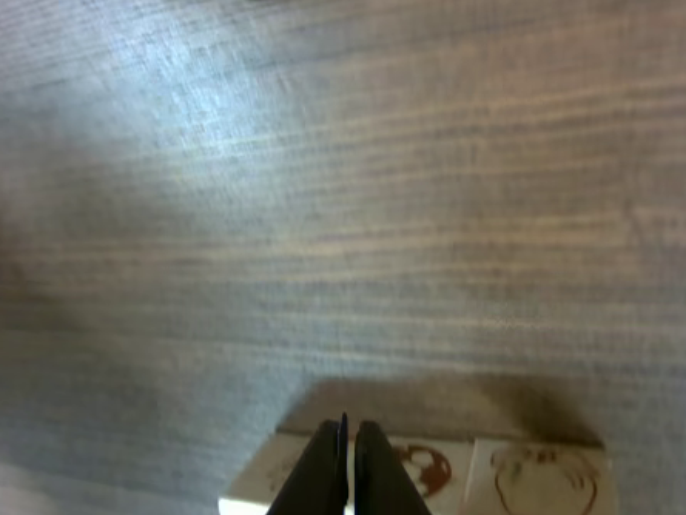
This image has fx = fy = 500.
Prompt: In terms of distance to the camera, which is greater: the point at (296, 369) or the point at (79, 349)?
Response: the point at (79, 349)

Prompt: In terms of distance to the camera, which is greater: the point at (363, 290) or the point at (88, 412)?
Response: the point at (88, 412)

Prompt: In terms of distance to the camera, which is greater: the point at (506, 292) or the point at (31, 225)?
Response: the point at (31, 225)

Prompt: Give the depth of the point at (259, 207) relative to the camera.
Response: 0.128 m

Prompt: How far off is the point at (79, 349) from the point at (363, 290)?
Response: 0.107 m

